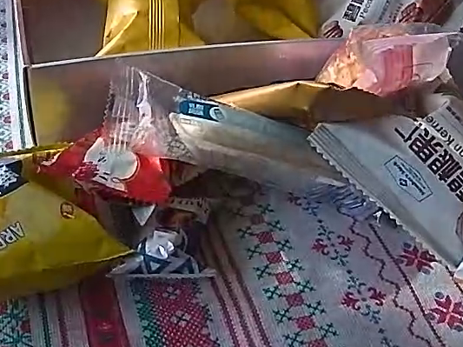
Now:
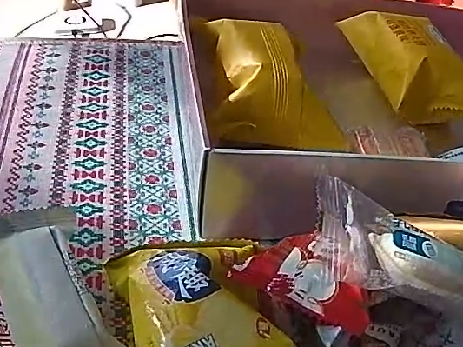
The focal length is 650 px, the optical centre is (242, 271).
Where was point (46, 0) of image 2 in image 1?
out of view
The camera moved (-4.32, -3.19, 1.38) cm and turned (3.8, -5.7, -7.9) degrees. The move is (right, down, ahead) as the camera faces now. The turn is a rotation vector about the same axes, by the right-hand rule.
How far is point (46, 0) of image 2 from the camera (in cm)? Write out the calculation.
Match in image 1: out of view, so can't triangulate
Depth ≈ 113.9 cm
